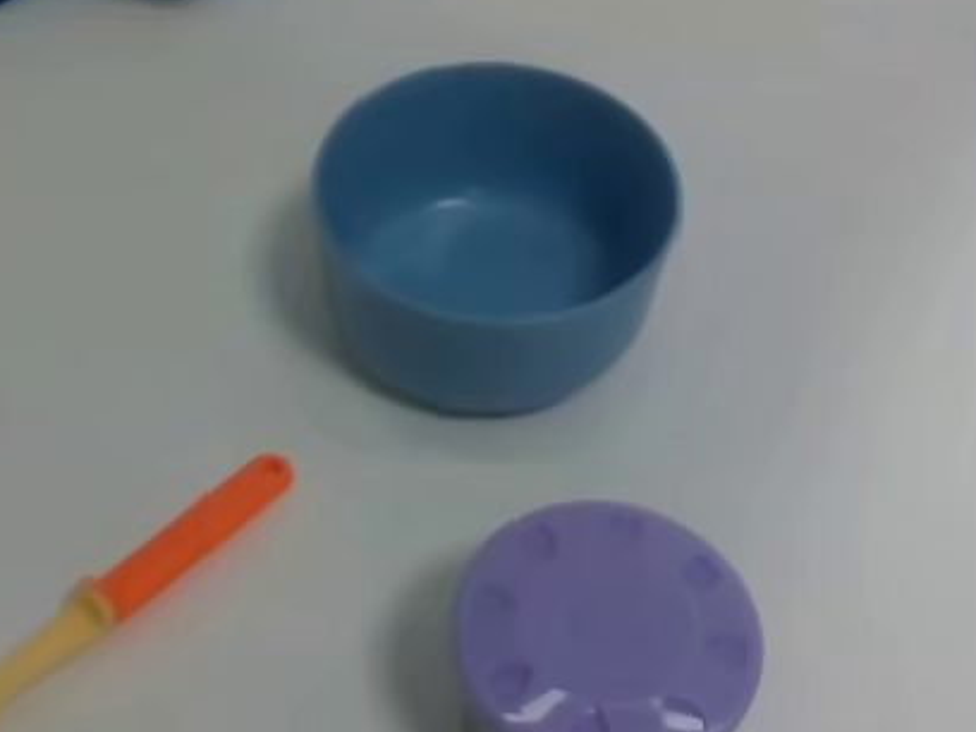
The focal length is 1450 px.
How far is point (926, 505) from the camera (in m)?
0.450
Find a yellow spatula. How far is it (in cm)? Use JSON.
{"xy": [27, 666], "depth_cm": 40.3}
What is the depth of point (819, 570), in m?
0.435
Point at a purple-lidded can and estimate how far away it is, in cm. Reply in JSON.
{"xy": [604, 661], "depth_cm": 35.1}
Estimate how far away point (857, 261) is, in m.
0.511
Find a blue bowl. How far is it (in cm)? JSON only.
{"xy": [496, 228], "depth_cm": 50.1}
